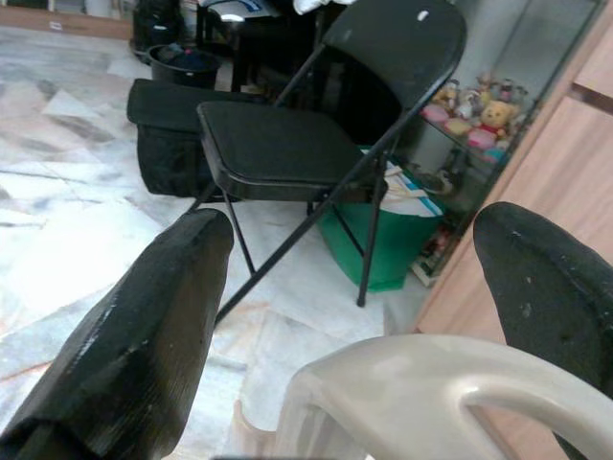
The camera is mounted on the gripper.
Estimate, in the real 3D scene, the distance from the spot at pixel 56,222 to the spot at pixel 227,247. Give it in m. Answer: around 1.159 metres
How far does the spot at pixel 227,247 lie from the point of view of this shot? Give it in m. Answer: around 0.098 metres
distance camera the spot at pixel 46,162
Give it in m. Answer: around 1.234 metres
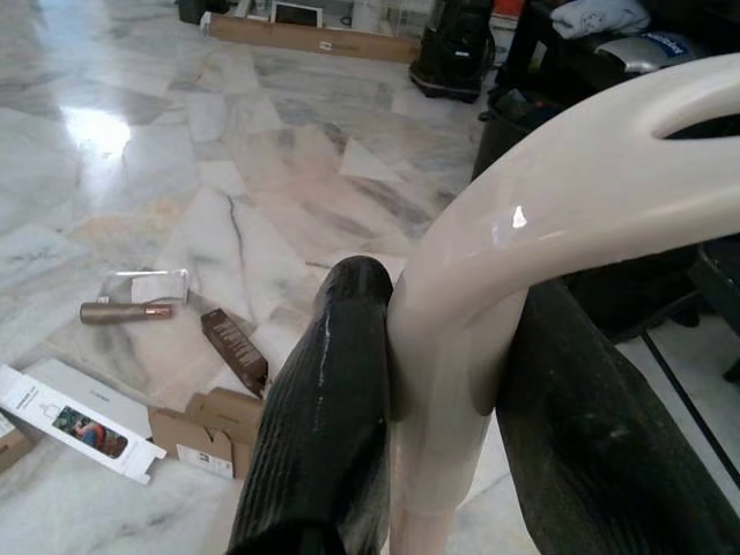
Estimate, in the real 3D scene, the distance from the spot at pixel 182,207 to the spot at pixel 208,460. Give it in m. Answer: around 0.676 metres
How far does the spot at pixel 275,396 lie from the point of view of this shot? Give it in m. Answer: around 0.062 metres
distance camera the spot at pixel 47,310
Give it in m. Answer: around 0.883 metres
